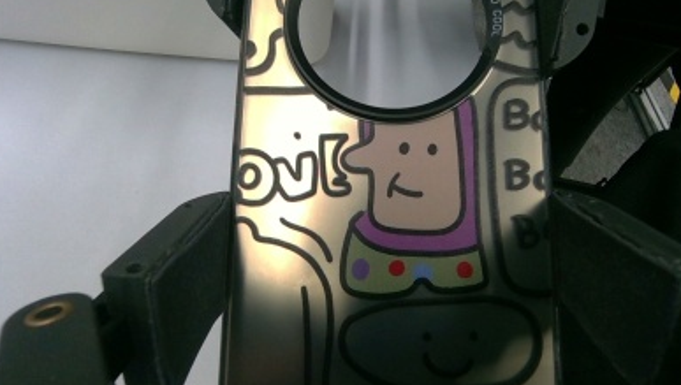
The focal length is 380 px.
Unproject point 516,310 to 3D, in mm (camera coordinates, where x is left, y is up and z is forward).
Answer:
(-36, -24, 78)

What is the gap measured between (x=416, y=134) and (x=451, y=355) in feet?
0.154

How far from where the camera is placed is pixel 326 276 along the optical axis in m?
0.081

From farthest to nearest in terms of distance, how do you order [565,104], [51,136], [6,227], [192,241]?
1. [565,104]
2. [51,136]
3. [6,227]
4. [192,241]

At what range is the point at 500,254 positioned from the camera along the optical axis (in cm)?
8.1

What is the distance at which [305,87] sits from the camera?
8.8 cm

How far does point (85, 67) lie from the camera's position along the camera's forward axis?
23.4cm

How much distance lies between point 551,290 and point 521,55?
0.053 m

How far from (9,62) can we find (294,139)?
249 millimetres

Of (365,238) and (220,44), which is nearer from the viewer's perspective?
(365,238)

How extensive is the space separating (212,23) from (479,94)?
0.598 feet

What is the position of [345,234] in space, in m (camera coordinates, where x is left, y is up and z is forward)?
(-0.001, -0.009, 0.083)

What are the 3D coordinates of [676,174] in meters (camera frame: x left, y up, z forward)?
(-0.228, 0.012, 0.252)

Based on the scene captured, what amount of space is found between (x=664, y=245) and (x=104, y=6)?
0.849 ft

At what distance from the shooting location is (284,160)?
0.283 feet

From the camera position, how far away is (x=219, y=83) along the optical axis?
23.5 cm

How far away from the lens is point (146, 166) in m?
0.202

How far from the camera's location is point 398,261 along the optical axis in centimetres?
8.1

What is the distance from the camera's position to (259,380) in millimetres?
77

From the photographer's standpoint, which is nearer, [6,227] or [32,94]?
[6,227]

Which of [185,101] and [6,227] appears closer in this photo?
[6,227]

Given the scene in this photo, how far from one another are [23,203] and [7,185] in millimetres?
15

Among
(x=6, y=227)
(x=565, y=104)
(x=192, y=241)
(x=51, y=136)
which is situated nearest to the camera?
(x=192, y=241)
